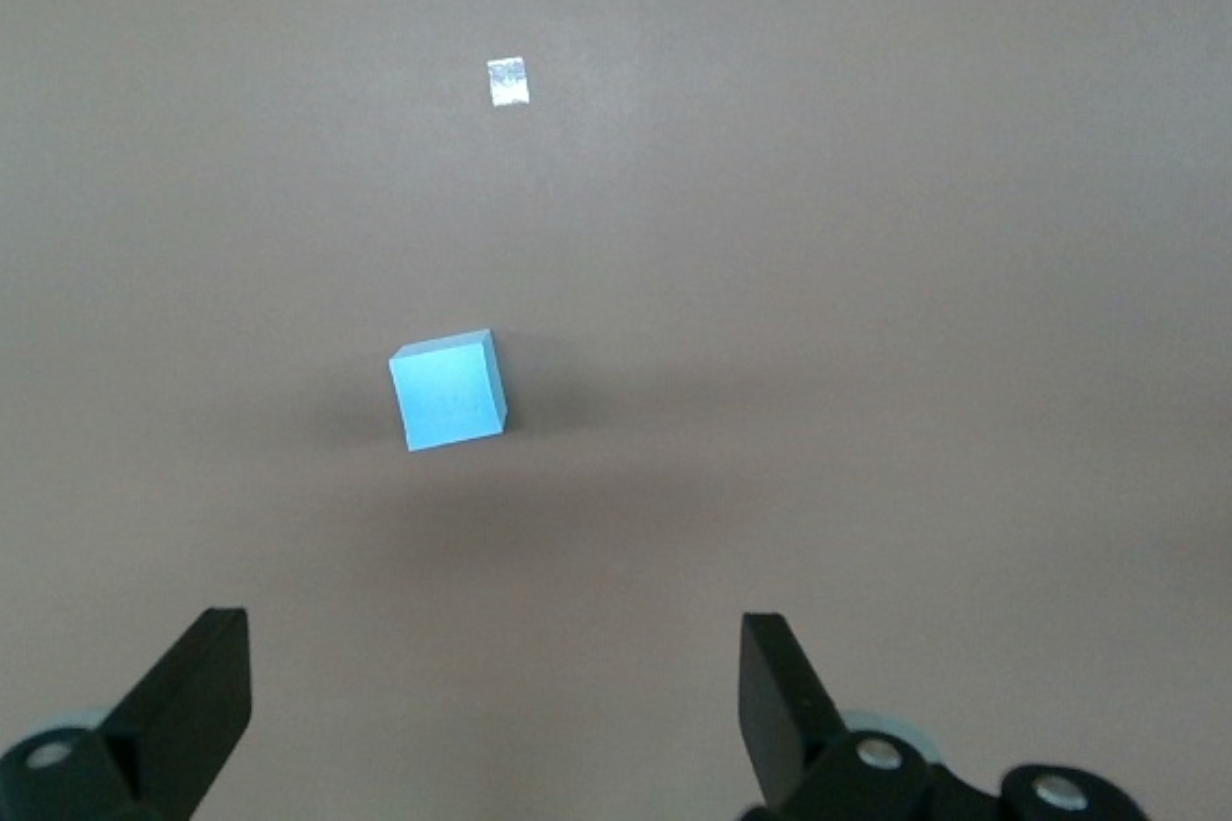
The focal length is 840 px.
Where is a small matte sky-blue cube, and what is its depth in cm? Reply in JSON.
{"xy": [446, 379], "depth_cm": 52.3}
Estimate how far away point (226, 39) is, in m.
0.551
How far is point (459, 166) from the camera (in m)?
0.563
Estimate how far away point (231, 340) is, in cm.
57.7
